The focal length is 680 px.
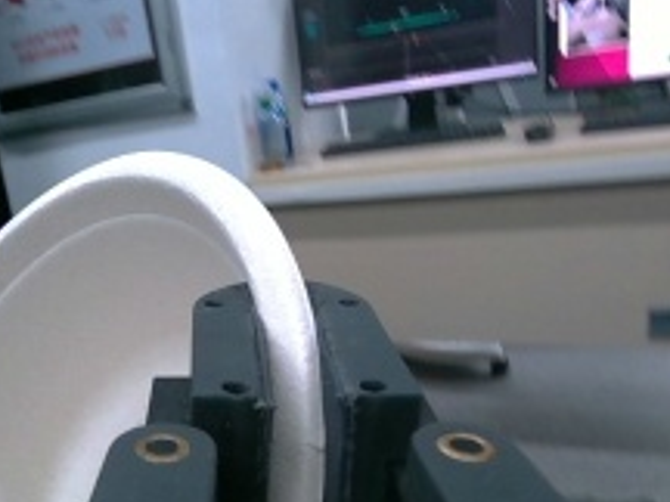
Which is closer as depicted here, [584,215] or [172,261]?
[172,261]

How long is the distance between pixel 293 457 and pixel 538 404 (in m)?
1.942

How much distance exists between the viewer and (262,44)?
1.633 meters

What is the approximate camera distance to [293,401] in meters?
0.089

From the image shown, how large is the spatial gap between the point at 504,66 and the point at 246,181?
0.655m

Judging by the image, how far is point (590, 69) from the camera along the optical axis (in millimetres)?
1625

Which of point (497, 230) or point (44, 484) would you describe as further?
point (497, 230)

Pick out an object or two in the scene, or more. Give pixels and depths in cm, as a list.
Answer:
- bowl [60, 391]: 19.9 cm

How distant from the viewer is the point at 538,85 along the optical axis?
175.4cm

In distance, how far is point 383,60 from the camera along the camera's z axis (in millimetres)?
1762

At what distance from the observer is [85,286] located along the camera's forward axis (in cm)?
19.9

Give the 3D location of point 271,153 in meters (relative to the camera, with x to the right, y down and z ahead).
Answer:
(-0.155, -0.230, 1.612)

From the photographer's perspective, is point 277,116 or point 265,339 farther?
point 277,116

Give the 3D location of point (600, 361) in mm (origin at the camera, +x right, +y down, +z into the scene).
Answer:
(764, 328, 2118)

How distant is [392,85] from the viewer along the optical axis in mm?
1774

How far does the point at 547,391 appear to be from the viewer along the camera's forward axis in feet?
6.455

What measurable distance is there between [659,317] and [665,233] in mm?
171

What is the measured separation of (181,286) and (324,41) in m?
1.692
